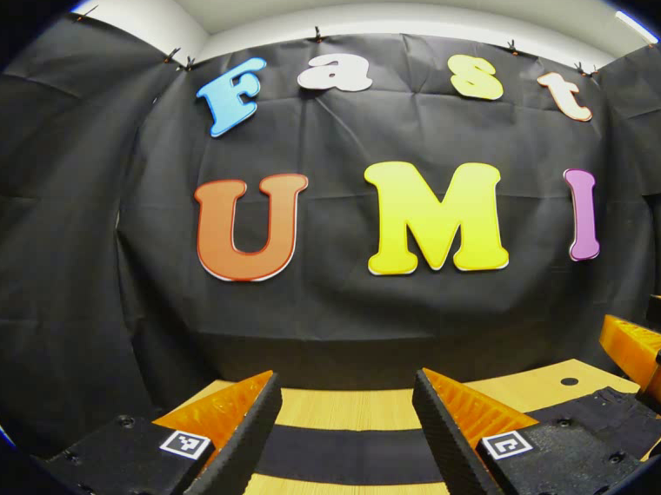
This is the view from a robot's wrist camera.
Question: What's the depth of point (153, 338) in this frame, in centimeters? Roughly is fine.
Answer: 70 cm.

Question: What's the distance to point (438, 190) from the camera position, in centimeters? Roughly is fine.
Answer: 66 cm.

Question: Point (183, 437) vs point (363, 95), which is nearer the lens?
Answer: Point (183, 437).

Question: From the camera's point of view, is point (257, 337) more than 100 cm away? Answer yes or no.
Answer: No.

Question: Along the viewing direction, how far away is point (404, 64), in centimeters? Roughly is fine.
Answer: 71 cm.

Question: Camera distance of point (341, 287), in centimeters? Roughly is fine.
Answer: 65 cm.

